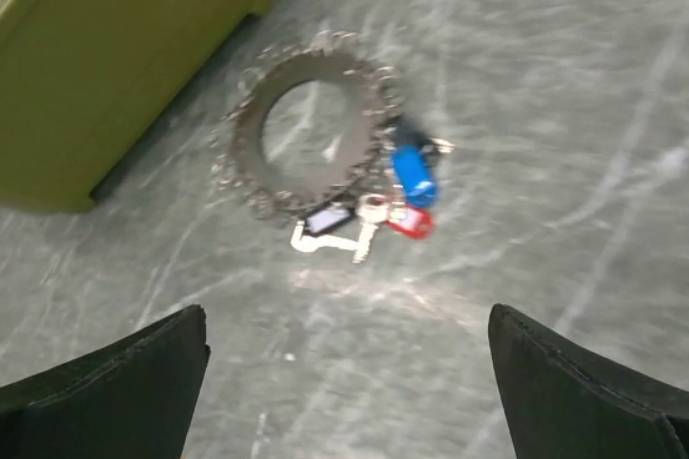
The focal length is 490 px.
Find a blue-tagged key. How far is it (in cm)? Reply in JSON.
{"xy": [413, 176], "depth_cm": 34.6}
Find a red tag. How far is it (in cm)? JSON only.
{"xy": [417, 226], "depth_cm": 34.5}
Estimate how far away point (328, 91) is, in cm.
40.1
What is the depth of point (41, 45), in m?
0.332
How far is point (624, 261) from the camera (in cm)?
29.2
